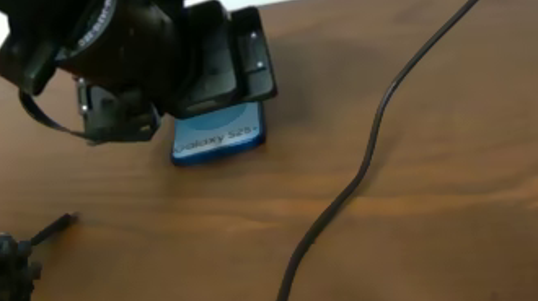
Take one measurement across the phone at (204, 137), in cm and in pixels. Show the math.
Physical size ≈ 7.2 cm
Edge pixels: (173, 145), (263, 123)
Size in the image = √((263 - 173)² + (145 - 123)²) = 93 px
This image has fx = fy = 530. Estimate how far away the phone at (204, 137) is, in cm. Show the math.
Distance = focal length × physical size / size in the image = 530 × 7.2 / 93 = 41.0 cm
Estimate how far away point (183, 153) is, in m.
0.398
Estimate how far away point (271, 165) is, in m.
0.378
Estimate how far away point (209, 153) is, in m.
0.395
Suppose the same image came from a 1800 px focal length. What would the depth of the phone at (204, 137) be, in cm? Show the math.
Distance = focal length × physical size / size in the image = 1800 × 7.2 / 93 = 139.4 cm
